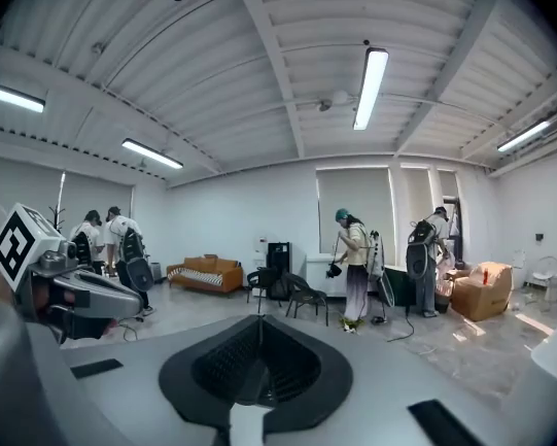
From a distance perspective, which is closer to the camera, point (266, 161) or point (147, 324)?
point (147, 324)

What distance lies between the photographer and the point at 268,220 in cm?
314.0

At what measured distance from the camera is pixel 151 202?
331.7 cm

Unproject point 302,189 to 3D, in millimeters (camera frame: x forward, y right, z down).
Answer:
(3091, 472, -678)

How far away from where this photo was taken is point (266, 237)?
3.108 metres

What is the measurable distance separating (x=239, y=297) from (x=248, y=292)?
218 mm

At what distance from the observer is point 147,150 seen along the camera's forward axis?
1.822m

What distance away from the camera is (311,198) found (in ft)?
9.978

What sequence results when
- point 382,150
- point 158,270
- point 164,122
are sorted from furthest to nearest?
1. point 158,270
2. point 382,150
3. point 164,122

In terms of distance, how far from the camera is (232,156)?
303.9cm

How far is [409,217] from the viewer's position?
8.367 ft

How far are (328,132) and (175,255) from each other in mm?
4446

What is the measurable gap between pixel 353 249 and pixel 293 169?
2.127 m

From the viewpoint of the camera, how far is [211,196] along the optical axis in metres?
3.487

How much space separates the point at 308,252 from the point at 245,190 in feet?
6.091

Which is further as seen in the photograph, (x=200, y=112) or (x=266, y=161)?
(x=266, y=161)

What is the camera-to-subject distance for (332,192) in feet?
9.962

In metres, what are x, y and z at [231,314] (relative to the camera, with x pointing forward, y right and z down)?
(1.968, -0.678, 1.327)

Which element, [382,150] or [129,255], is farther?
[382,150]

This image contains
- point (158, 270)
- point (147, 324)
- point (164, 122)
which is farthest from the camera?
point (158, 270)

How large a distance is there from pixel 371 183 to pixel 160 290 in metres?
4.892

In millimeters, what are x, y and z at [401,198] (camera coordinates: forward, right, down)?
(2622, 2354, -515)

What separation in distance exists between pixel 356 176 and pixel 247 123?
224.0 centimetres
